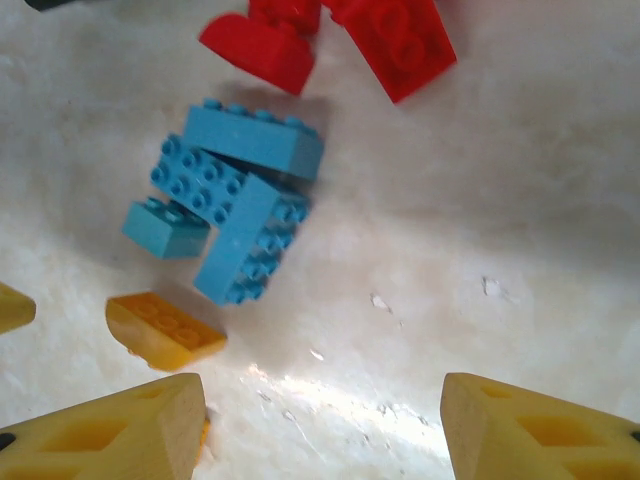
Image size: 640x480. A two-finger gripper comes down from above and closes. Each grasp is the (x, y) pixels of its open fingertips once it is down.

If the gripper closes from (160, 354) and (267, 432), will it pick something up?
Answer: No

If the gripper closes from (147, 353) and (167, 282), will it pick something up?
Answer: Yes

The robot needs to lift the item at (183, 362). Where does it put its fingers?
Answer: [[180, 392], [215, 297]]

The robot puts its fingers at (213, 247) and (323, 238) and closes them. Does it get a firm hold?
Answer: Yes

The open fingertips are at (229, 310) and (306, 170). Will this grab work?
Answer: No

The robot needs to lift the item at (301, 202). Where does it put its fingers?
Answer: [[219, 207], [315, 283]]

